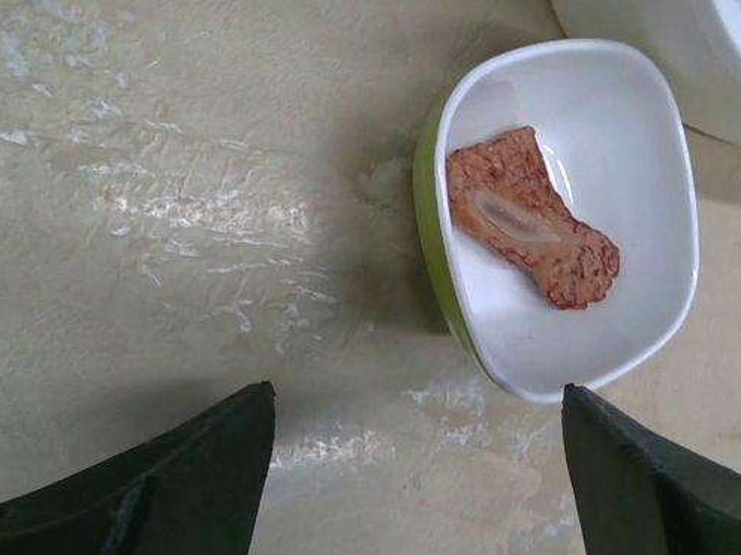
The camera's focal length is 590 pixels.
From this vantage point, how far off is the meat scrap?
A) 192 millimeters B) 369 millimeters
-> A
Please report the left/right offset of the meat scrap from the gripper.
A) left 27 millimeters B) right 27 millimeters
-> B
Distance of the bowl at (596, 100) from the lens?
A) 392 millimeters B) 200 millimeters
-> B
How far should you strafe to line up with the bowl at (596, 100)?
A) left 60 millimeters B) right 60 millimeters
-> B
